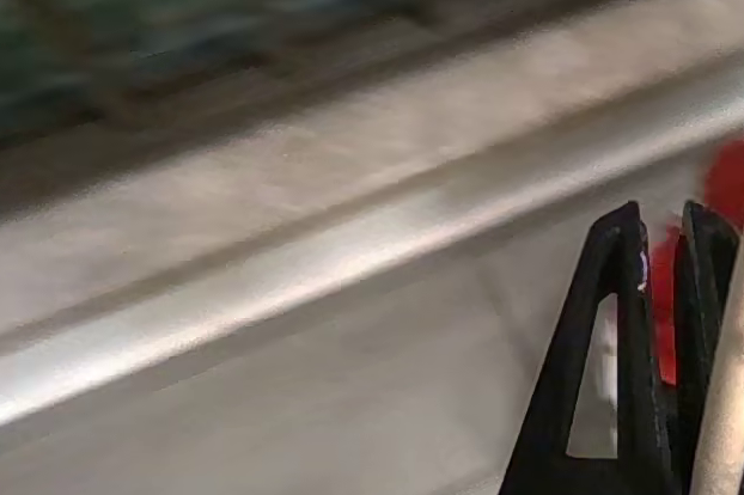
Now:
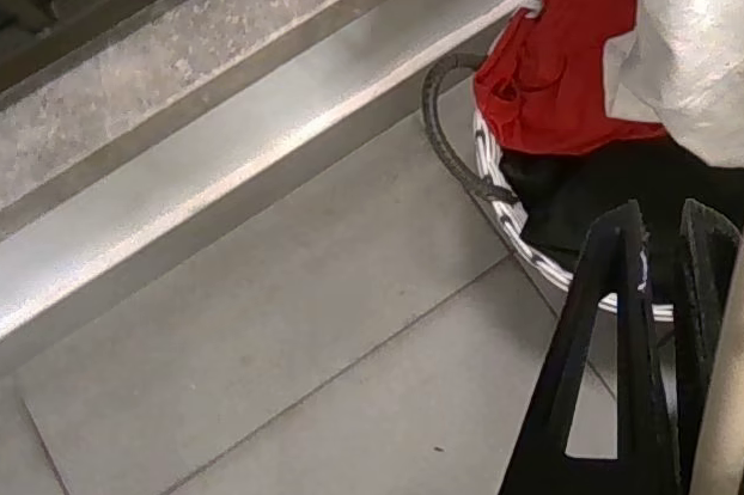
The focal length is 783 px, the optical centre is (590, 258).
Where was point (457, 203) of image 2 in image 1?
[515, 364]
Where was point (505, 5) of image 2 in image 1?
[606, 168]
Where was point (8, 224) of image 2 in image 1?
[32, 333]
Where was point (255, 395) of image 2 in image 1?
out of view
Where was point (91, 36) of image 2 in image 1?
[183, 142]
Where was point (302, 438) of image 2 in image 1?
out of view
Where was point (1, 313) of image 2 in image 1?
out of view
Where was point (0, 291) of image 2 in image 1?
out of view
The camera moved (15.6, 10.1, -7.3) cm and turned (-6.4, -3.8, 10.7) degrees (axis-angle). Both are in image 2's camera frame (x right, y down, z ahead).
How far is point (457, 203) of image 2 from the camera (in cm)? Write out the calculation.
Same point in image 1: (515, 364)
Lens distortion: small
With the camera's turn undone = (515, 364) rotated by (6.4, 3.8, -10.7) degrees = (580, 283)
Shift in x = 580 - 457 = 123 px
Pixels from centre = 580 - 590 = -10 px
Depth = (focal length * move right - pixels from centre * move ahead) / shift = (783 * 15.6 - (-10) * (-7.3)) / 123 = (12214.8 - 73) / 123 = 12141.8 / 123 = 98.7 cm
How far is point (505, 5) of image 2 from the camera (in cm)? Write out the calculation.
Same point in image 1: (606, 168)
Lens distortion: small
With the camera's turn undone = (606, 168) rotated by (6.4, 3.8, -10.7) degrees = (633, 72)
Shift in x = 633 - 505 = 128 px
Pixels from centre = 633 - 590 = 43 px
Depth = (focal length * move right - pixels from centre * move ahead) / shift = (783 * 15.6 - 43 * (-7.3)) / 128 = (12214.8 - (-313.9)) / 128 = 12528.7 / 128 = 97.9 cm
